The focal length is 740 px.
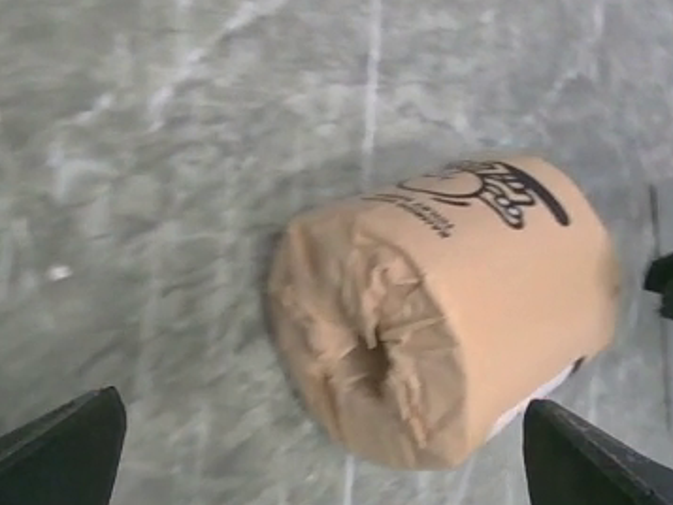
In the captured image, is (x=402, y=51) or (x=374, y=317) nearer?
(x=374, y=317)

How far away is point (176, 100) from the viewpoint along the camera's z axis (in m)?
0.296

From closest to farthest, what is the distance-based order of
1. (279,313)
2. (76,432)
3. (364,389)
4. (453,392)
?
(76,432)
(453,392)
(364,389)
(279,313)

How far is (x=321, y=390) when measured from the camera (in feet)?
0.977

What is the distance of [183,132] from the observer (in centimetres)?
29.6

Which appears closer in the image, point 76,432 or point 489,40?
point 76,432

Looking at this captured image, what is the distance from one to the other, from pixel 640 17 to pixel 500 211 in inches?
15.79

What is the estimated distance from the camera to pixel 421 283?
0.797 feet

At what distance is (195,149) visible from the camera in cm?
29.9

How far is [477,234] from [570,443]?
0.510 feet

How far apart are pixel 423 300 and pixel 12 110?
151 millimetres

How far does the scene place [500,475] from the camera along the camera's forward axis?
1.317ft

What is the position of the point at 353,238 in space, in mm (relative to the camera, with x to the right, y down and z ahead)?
(6, -4, 258)

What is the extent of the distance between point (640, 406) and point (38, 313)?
429 millimetres

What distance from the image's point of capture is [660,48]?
618mm

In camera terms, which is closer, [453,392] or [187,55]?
[453,392]

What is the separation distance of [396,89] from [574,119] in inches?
6.92

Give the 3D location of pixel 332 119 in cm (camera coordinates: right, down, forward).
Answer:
(-0.2, -6.1, 35.1)

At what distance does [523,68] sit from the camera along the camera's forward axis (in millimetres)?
469

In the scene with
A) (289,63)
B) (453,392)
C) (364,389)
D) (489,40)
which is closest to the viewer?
(453,392)

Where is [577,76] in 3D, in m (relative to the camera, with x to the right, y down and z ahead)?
(0.166, -0.120, 0.515)

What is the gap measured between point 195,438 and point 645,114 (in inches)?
18.07

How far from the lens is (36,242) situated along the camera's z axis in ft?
0.822
